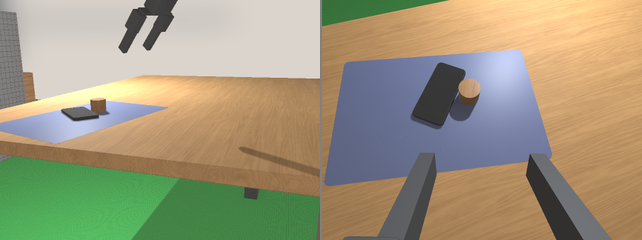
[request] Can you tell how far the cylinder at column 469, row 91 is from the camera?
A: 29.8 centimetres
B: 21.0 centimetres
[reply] A: 29.8 centimetres
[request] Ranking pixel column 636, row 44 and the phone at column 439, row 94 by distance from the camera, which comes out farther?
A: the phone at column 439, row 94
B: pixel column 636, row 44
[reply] B: pixel column 636, row 44
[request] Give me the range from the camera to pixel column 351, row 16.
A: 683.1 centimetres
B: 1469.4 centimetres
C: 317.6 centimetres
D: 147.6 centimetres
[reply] D: 147.6 centimetres
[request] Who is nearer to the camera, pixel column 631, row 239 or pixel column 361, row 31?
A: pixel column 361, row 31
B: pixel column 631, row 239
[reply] B: pixel column 631, row 239
